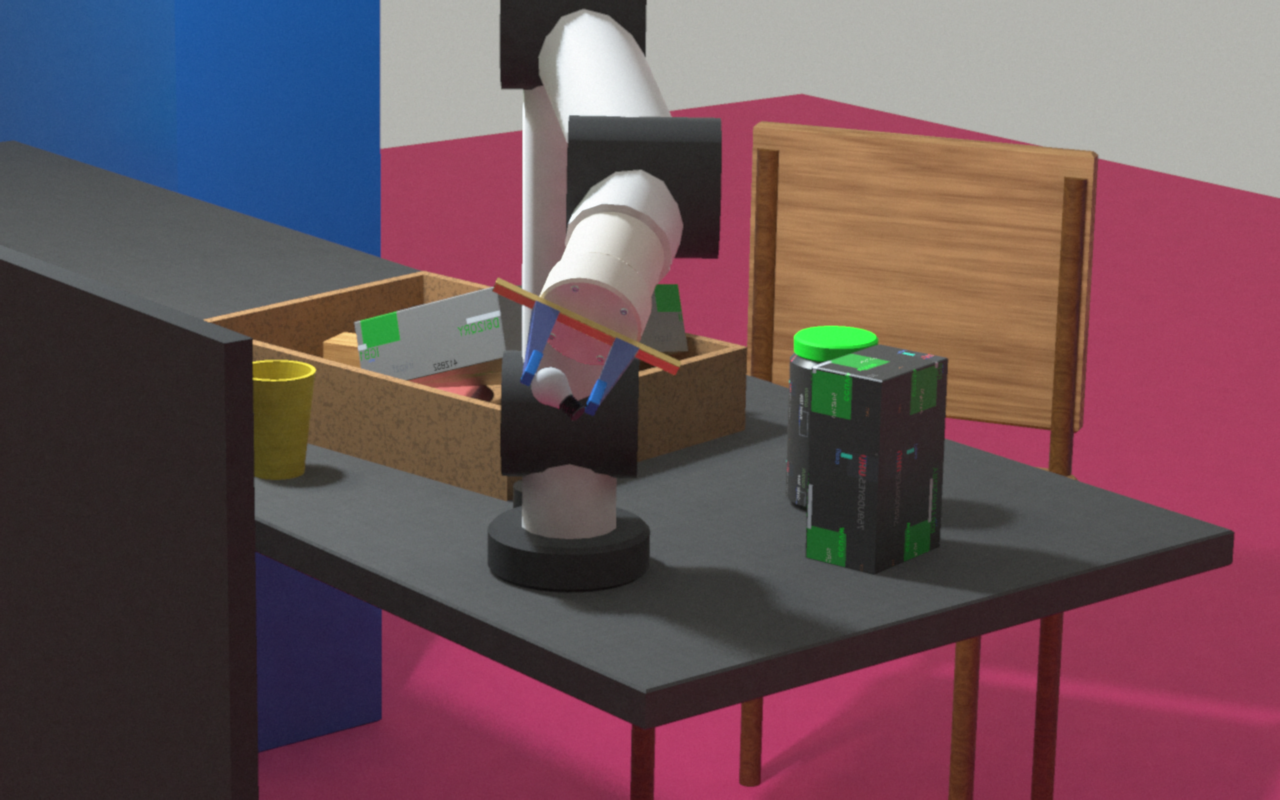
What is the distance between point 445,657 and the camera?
14.993 feet

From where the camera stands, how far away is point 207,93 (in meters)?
3.937

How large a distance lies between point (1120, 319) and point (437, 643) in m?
2.359

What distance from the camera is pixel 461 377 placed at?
278.9 cm

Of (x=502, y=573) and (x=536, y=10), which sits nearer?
(x=536, y=10)

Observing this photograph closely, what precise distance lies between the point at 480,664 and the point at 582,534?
214.2 cm

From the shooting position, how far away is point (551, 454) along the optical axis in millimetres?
2401

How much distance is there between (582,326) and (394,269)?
1380mm

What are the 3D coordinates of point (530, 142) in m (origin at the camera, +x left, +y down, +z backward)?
(0.078, -0.183, -2.316)

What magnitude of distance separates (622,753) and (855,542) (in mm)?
1805

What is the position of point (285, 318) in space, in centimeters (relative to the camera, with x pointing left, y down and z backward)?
(32.1, -7.4, -294.6)

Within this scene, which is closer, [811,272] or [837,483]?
[837,483]

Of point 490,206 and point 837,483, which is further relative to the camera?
point 490,206

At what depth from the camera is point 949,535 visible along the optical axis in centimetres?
256.6

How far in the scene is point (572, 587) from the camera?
7.904 feet

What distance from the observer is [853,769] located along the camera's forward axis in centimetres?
419.3

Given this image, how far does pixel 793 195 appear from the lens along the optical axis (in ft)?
12.881
